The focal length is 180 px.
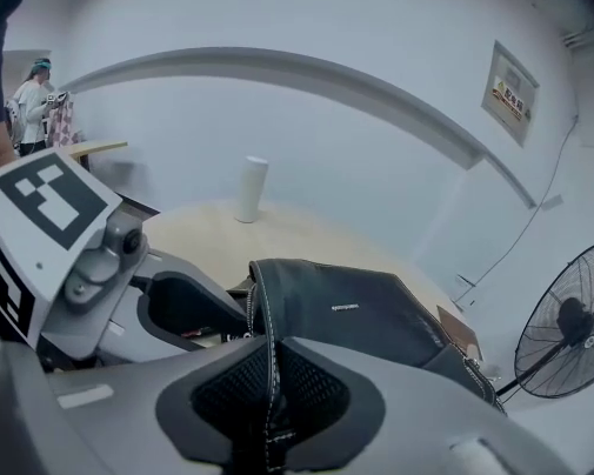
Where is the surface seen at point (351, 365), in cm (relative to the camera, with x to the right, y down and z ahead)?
(2.7, 5.8, 7.0)

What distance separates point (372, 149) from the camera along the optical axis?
0.97 metres

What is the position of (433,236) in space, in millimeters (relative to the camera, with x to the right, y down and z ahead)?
(954, -18, 1104)

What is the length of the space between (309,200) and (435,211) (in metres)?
0.84

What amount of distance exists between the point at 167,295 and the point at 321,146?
3.603 ft

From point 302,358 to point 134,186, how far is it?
2.09 meters

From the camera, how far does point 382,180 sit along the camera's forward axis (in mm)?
1035

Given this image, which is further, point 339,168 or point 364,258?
point 339,168

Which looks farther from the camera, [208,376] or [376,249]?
[376,249]

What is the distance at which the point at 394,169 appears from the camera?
996mm

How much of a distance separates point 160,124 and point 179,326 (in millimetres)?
1605

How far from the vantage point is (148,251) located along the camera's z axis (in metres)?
0.12

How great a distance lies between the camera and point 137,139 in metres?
1.09

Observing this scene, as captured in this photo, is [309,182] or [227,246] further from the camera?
[309,182]

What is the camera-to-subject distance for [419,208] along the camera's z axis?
3.469 feet

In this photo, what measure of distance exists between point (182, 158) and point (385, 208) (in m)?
1.48

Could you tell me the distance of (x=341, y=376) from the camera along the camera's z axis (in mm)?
61

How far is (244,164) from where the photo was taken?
0.42 m

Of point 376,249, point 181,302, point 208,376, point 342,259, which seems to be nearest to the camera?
point 208,376

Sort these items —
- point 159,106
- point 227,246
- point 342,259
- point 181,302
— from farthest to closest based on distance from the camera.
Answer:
1. point 159,106
2. point 342,259
3. point 227,246
4. point 181,302

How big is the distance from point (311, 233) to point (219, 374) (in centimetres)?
51.4

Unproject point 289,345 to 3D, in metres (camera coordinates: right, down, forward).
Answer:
(-0.003, 0.062, 0.092)

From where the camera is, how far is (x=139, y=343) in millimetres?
69
